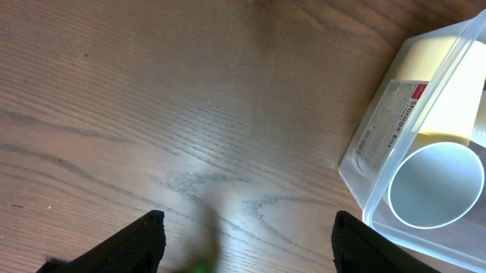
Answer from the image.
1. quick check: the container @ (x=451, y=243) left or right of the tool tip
Right.
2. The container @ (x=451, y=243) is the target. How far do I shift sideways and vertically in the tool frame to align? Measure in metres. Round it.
0.20 metres to the right, 0.12 metres down.
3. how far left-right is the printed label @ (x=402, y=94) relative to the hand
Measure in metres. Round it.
0.14 metres to the right.
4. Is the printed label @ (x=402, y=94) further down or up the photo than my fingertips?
Up.
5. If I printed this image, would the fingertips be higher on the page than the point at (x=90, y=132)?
No.
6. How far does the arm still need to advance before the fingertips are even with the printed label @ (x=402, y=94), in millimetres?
Around 134 millimetres.
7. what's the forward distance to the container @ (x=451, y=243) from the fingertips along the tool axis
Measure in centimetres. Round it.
Around 9 centimetres.
